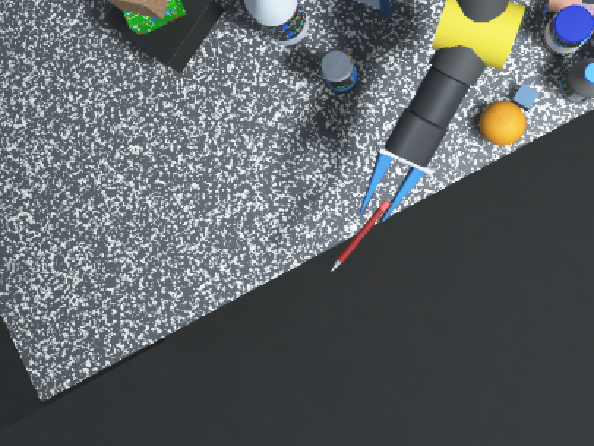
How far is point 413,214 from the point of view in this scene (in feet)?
6.76

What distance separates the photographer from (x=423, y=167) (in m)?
1.10

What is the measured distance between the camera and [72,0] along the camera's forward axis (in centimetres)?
142.7

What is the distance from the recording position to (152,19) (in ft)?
4.17

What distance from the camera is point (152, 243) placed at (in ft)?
4.64

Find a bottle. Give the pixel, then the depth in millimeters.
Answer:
(584,81), 1196 millimeters

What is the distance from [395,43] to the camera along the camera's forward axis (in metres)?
1.35

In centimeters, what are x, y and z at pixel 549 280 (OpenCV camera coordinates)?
(62.3, 13.8, 201.9)

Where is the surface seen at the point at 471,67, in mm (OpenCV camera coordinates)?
(226, -201, 1031)

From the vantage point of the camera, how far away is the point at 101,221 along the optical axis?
1.43 metres

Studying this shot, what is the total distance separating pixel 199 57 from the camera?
1.40 metres
